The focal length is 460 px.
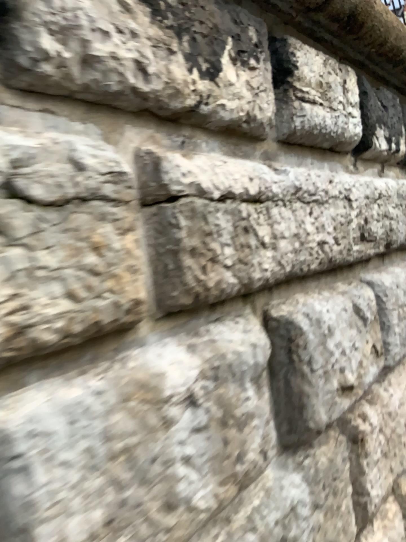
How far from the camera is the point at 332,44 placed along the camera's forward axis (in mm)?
1734

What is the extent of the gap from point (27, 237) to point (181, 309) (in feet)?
1.40

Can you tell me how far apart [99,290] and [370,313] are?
1.24 m

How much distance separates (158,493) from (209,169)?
0.68 meters

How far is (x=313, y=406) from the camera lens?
1311 millimetres

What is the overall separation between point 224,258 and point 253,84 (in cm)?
51

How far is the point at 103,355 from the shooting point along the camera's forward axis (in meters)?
0.85

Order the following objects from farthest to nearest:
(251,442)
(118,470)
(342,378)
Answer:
1. (342,378)
2. (251,442)
3. (118,470)

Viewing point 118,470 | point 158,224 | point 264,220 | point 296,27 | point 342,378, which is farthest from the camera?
point 296,27

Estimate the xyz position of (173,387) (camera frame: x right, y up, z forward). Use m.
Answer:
(-0.06, -0.24, 0.90)

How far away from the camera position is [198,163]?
104 centimetres

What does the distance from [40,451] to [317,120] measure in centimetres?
127

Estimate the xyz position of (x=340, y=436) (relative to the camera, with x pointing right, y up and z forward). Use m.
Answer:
(0.46, -0.57, 1.52)

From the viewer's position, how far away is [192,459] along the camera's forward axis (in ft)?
3.00

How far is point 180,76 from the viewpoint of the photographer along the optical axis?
1.00 m

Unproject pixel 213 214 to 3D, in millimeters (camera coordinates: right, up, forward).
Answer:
(26, 117, 1038)

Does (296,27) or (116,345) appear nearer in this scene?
(116,345)

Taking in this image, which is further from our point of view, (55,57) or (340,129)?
(340,129)

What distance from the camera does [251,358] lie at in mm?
1135

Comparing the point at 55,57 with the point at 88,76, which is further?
the point at 88,76

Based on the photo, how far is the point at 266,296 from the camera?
52.2 inches

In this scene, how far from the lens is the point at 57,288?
0.71 meters

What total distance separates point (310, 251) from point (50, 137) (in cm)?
89
